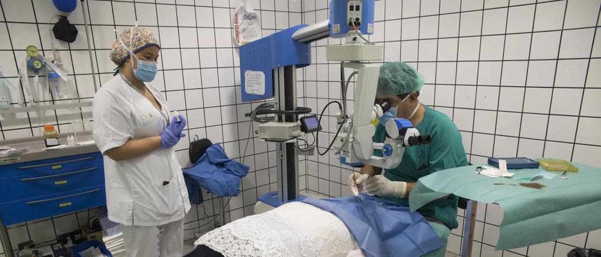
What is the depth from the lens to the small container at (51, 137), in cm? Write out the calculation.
Edges: (51, 124), (51, 146)
Physical span across the line of sight ≈ 13.0 cm
Span in pixels = 146 - 124 = 22 px
Focal length ≈ 320 px
Depth = focal length * physical span / span in pixels = 320 * 13.0 / 22 = 189.1 cm
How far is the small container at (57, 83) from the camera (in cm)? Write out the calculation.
Edges: (55, 71), (59, 98)
Physical span across the line of sight ≈ 17.8 cm
Span in pixels = sqrt((59 - 55)^2 + (98 - 71)^2) = 27 px
Depth = focal length * physical span / span in pixels = 320 * 17.8 / 27 = 211.0 cm
